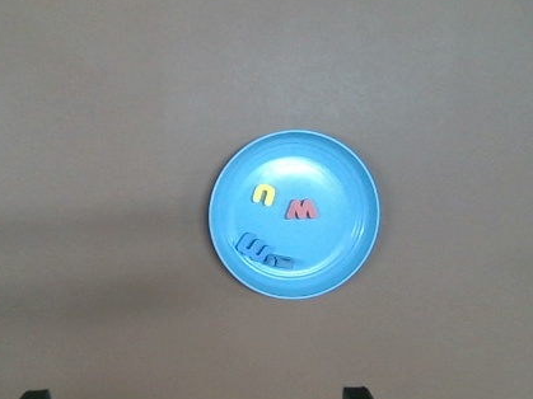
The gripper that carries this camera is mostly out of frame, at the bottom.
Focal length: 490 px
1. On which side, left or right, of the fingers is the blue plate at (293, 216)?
Right.
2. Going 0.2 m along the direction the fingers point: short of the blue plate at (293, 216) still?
Yep.
